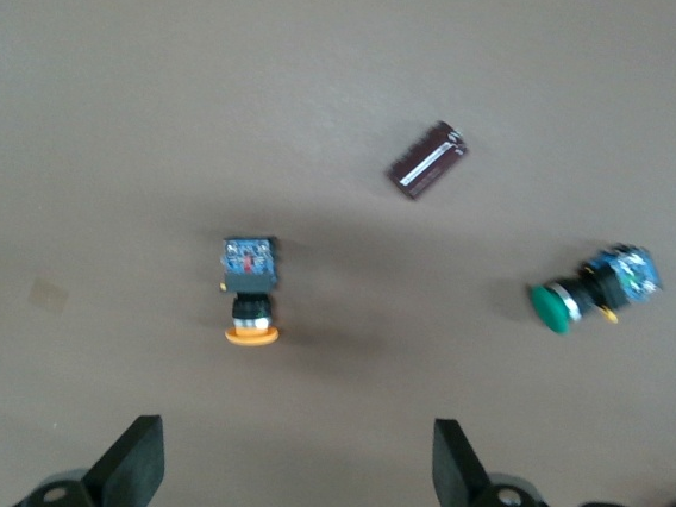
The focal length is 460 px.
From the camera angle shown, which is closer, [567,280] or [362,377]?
[567,280]

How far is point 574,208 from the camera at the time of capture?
0.338 metres

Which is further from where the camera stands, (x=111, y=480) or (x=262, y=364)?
(x=262, y=364)

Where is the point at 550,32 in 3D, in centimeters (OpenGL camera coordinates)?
(14.6, 15.2, -31.8)

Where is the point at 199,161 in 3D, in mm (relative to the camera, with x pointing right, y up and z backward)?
(-104, 69, -345)

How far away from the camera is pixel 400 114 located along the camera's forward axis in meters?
0.332

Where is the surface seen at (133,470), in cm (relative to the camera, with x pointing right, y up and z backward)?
(-5.7, -6.0, -12.5)

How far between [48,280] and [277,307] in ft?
0.618

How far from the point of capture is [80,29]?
33.2 centimetres

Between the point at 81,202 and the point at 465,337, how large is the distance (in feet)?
1.040

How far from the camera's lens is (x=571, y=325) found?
353mm

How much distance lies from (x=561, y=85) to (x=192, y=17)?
26.5 centimetres

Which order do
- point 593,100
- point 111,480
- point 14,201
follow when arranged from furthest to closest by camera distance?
point 14,201 > point 593,100 > point 111,480

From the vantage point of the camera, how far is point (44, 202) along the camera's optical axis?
35.6 cm

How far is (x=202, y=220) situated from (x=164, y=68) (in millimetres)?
114

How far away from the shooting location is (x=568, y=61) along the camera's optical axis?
32.1 centimetres

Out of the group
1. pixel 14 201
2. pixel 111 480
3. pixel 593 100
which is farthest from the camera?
pixel 14 201

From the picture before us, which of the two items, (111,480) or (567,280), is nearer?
(111,480)

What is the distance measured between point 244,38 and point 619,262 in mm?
307

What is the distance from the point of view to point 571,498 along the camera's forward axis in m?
0.379

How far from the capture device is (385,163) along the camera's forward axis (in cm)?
33.9

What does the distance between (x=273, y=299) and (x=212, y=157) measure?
11.7 centimetres

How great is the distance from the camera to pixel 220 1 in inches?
12.78
